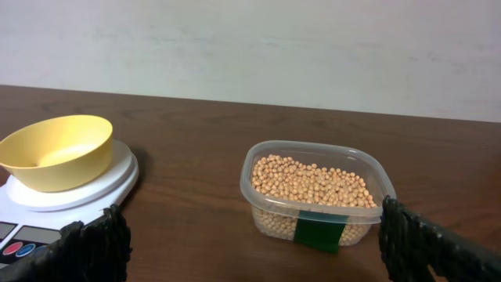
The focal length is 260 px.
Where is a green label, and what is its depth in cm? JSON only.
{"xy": [317, 234], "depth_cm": 26.4}
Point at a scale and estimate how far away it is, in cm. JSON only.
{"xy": [37, 212], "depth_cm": 28.2}
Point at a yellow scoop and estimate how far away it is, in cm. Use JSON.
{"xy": [56, 152], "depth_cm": 33.7}
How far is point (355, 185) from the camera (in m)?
0.30
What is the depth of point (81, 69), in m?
0.63
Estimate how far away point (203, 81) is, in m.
0.61
